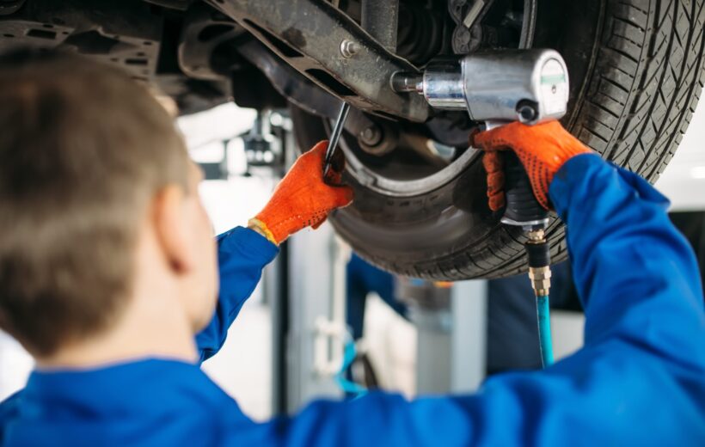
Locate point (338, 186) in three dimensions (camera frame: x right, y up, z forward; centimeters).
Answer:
(-2, 5, 110)

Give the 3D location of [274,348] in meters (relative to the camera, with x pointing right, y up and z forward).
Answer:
(-0.29, -0.46, 2.79)

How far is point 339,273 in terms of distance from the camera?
277 cm

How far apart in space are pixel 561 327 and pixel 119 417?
2.44 m

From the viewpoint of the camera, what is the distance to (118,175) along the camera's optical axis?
56 centimetres

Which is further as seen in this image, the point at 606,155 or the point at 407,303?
the point at 407,303

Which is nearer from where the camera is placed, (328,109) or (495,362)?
(328,109)

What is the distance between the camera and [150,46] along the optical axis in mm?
1288

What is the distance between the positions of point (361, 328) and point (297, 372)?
67 cm

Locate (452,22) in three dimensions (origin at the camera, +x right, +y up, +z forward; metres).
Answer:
(0.14, 0.28, 1.06)

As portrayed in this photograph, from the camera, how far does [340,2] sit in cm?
105

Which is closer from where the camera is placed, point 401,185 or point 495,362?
point 401,185

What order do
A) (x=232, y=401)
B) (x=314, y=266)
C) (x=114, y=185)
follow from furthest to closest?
(x=314, y=266)
(x=232, y=401)
(x=114, y=185)

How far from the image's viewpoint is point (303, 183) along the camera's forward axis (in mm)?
1069

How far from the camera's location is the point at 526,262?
1.08m

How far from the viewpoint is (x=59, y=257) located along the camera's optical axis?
552 millimetres

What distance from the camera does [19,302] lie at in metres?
0.57

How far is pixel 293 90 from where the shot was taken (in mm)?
1233

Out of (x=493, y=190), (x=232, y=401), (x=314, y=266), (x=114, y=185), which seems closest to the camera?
(x=114, y=185)

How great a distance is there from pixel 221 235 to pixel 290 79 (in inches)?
12.8

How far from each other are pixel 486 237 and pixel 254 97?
657mm

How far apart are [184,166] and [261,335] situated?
410 centimetres

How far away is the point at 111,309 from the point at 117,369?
46mm
